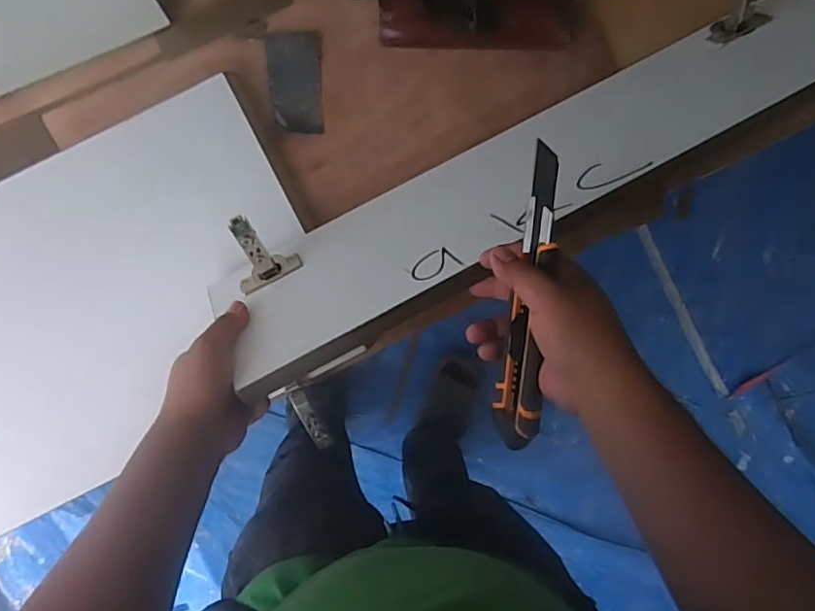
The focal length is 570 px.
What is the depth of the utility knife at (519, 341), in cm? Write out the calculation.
Opposite edges: (536, 140), (515, 449)
True span across the line of sight ≈ 23.3 cm
Span in the image = √((536 - 515)² + (449 - 140)²) = 310 px
Depth = focal length · true span / span in the image = 570 · 23.3 / 310 = 42.8 cm
